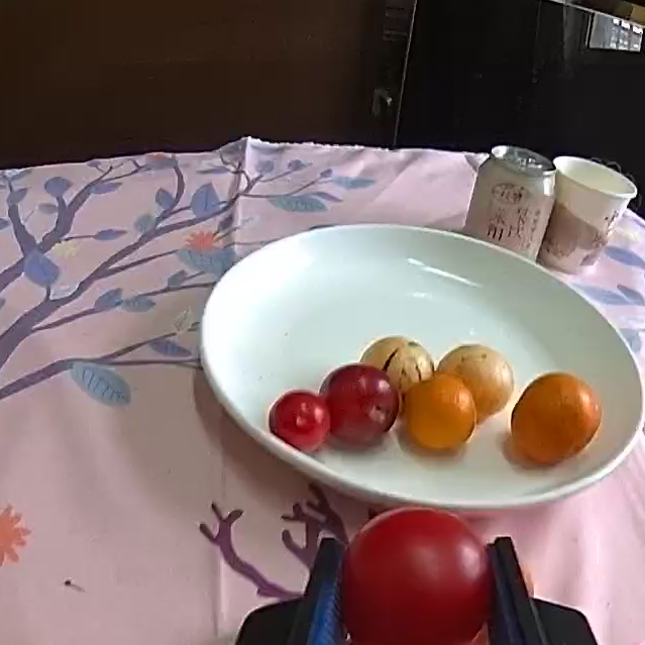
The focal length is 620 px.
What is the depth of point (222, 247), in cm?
44.1
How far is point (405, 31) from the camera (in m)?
1.038
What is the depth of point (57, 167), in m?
0.496
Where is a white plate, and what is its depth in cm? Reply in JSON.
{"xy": [322, 306], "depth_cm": 39.5}
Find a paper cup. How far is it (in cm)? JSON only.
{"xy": [589, 213], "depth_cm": 46.6}
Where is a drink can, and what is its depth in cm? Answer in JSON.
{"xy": [511, 200], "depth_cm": 44.8}
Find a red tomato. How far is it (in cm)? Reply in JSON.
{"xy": [418, 586], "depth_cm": 10.5}
